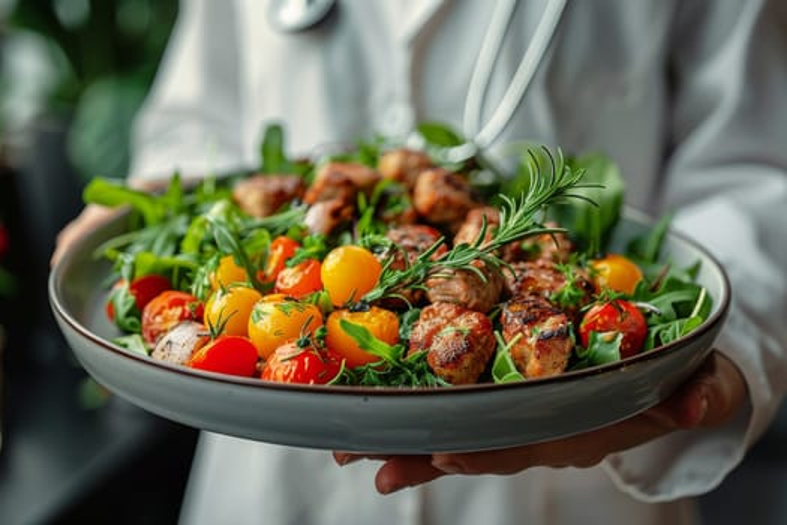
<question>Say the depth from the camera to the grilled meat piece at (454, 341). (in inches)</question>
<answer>21.5 inches.</answer>
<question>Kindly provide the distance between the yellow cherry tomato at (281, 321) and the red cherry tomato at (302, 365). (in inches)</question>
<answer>1.1 inches.</answer>
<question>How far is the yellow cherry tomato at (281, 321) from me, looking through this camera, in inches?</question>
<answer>22.1 inches.</answer>
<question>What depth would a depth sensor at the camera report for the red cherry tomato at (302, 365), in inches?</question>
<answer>21.3 inches.</answer>
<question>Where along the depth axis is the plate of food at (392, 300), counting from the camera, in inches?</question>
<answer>23.1 inches.</answer>
